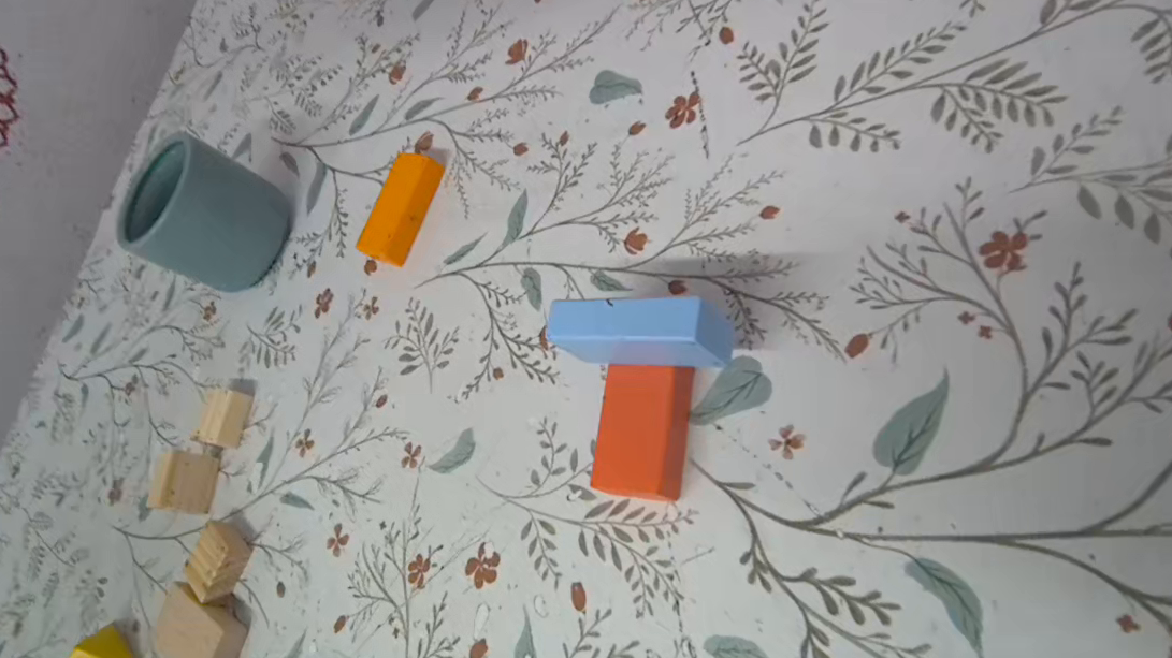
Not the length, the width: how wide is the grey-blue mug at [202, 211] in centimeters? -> About 7.2 centimeters across.
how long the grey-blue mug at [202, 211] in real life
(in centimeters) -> Roughly 10.4 centimeters at its longest.
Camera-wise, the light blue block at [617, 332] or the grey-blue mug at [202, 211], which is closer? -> The light blue block is in front.
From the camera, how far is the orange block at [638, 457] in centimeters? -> The camera is 25.4 centimeters from the orange block at [638, 457].
